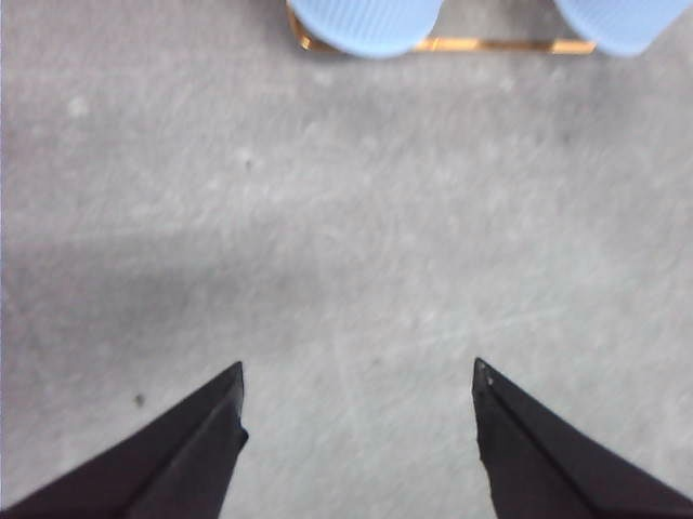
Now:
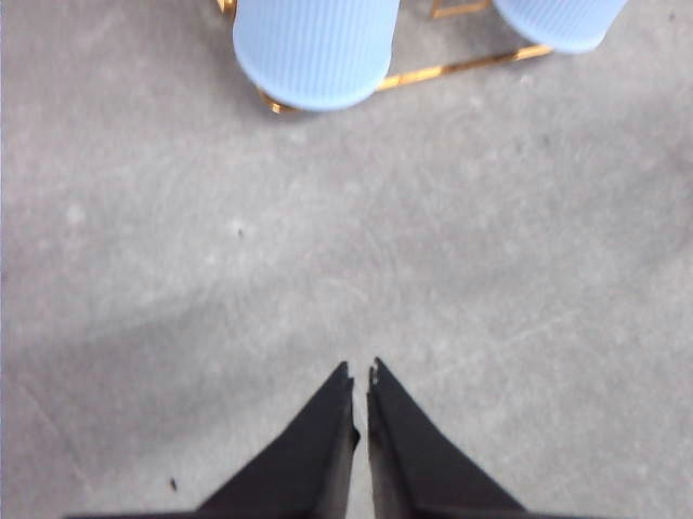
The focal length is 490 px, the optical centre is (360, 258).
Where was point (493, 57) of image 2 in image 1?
[531, 43]
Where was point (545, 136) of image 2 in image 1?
[566, 134]
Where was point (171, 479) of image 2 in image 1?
[138, 395]
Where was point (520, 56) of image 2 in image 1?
[556, 50]
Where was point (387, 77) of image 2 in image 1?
[427, 38]
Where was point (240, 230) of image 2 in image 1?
[249, 161]
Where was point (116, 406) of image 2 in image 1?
[91, 313]
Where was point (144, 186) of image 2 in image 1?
[157, 93]
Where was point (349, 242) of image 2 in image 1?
[356, 196]
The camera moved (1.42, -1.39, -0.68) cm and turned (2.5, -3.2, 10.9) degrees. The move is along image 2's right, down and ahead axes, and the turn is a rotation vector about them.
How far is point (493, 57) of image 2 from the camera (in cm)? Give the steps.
In image 1: (531, 43)
Lens distortion: small
Without the rotation = (531, 43) rotated by (-2.5, 3.2, -10.9) degrees = (516, 33)
Disparity in y = 33 − 57 = -24 px
Pixels from centre = 33 − 258 = -225 px
Depth = (focal length × move down − pixels from centre × move ahead) / disparity = (490 × (-1.39) − (-225) × (-0.68)) / (-24) = (-681.1 − 153) / (-24) = -834.1 / (-24) = 34.8 cm
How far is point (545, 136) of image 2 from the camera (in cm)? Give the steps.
In image 1: (566, 134)
Lens distortion: small
Without the rotation = (566, 134) rotated by (-2.5, 3.2, -10.9) degrees = (570, 114)
Disparity in x = 570 − 545 = 25 px
Pixels from centre = 570 − 360 = 210 px
Depth = (focal length × move right − pixels from centre × move ahead) / disparity = (490 × 1.42 − 210 × (-0.68)) / 25 = (695.8 − (-142.8)) / 25 = 838.6 / 25 = 33.5 cm
